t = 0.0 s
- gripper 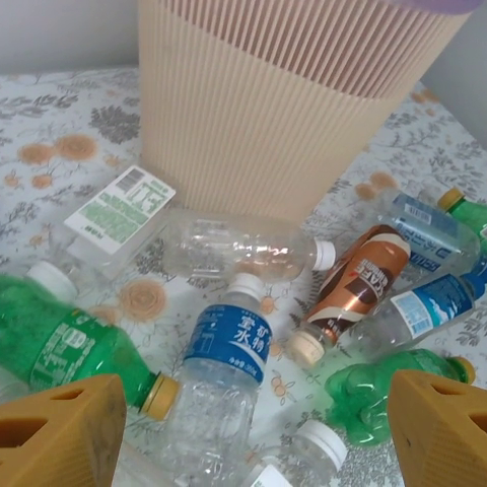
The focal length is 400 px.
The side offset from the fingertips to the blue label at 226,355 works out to 2.0 centimetres left.
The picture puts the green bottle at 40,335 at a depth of 26.5 centimetres.
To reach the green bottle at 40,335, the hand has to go left.
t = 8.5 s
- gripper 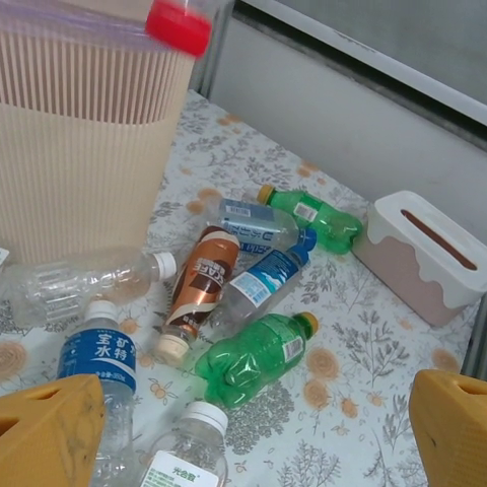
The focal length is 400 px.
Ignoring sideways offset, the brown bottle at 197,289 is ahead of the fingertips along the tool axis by 28.8 centimetres.
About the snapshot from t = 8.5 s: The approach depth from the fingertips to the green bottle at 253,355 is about 21.5 centimetres.
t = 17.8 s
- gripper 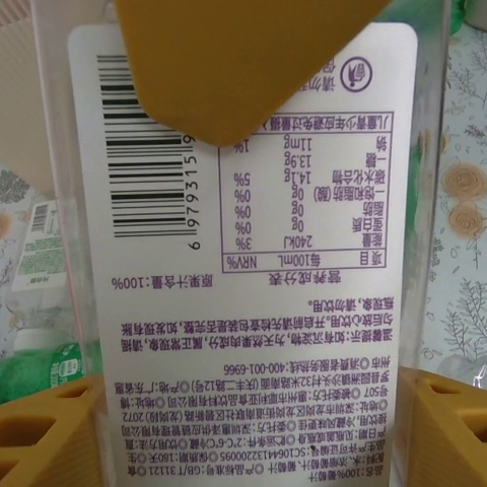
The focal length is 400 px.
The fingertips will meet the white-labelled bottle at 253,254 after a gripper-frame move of 0.1 centimetres left, 4.3 centimetres up and 1.3 centimetres back.
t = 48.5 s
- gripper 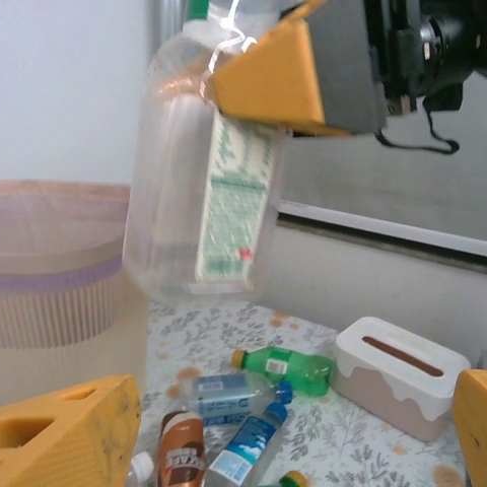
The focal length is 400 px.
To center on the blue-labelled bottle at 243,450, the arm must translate left.
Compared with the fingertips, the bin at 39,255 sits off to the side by 21.7 centimetres left.
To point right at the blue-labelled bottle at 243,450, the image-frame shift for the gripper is down.
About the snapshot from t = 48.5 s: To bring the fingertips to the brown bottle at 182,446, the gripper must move 12.5 centimetres left, 33.2 centimetres down and 23.9 centimetres forward.
